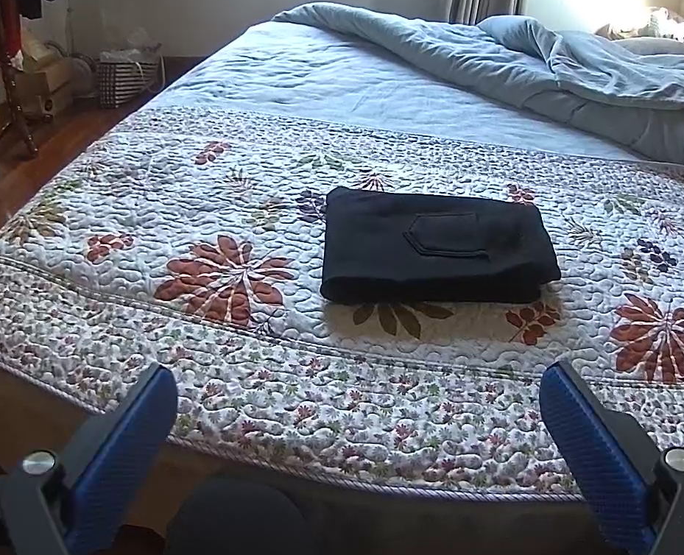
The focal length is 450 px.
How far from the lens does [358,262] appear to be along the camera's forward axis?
579 millimetres

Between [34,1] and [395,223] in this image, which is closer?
[395,223]

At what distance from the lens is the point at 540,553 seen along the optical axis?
44.9 centimetres

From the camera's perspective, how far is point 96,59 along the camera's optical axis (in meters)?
2.187

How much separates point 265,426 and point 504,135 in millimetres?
907

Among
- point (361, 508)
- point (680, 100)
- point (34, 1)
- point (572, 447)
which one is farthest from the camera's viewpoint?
point (34, 1)

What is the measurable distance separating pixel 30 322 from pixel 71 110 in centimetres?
225.5

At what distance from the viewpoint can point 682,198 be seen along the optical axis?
0.808 metres

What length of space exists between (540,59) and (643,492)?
1.523 metres

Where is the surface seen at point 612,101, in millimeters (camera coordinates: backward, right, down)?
(-973, 718, -451)

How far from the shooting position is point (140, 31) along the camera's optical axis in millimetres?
2161

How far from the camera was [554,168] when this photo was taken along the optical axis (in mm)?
893

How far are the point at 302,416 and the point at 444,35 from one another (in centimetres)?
141.5

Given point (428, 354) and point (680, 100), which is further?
point (680, 100)

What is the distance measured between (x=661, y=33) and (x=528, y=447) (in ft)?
7.016

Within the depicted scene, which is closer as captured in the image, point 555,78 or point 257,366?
point 257,366

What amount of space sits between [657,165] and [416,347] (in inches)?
34.32

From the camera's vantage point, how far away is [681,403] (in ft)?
1.496

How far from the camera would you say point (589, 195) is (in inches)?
31.97

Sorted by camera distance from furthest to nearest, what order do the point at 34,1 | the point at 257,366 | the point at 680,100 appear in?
the point at 34,1
the point at 680,100
the point at 257,366

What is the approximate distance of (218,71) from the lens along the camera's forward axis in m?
1.219

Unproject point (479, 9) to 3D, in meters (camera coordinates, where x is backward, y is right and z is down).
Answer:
(-1.803, 0.652, -1.262)

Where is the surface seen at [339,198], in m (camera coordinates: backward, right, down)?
(-0.680, -0.004, -0.120)
